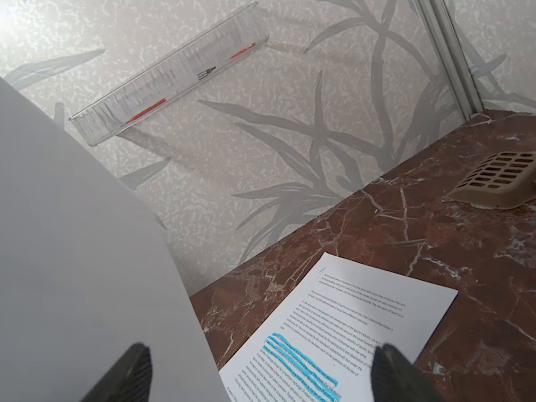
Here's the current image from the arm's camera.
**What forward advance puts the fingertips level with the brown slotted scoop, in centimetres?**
28.9

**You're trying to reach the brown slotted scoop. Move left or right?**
right

